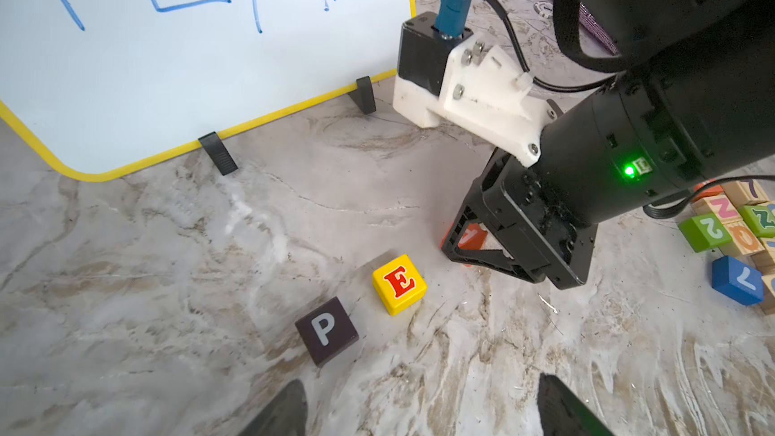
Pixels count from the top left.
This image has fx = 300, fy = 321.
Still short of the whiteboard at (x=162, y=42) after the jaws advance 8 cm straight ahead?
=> Yes
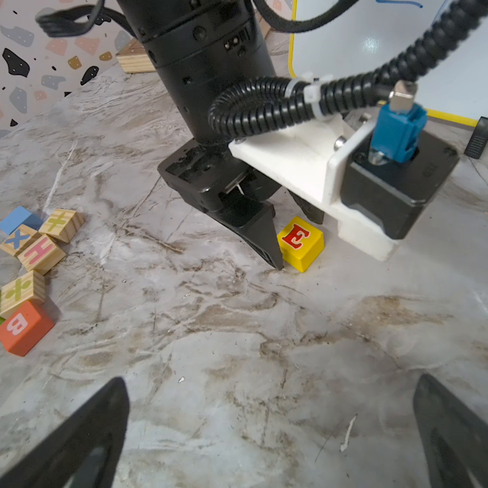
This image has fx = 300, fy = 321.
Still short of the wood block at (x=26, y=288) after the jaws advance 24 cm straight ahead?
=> No
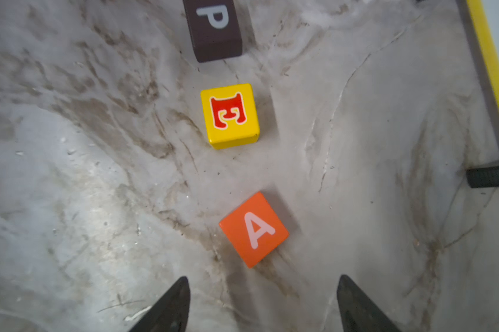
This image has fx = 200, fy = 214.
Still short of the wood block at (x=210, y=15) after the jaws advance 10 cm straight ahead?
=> No
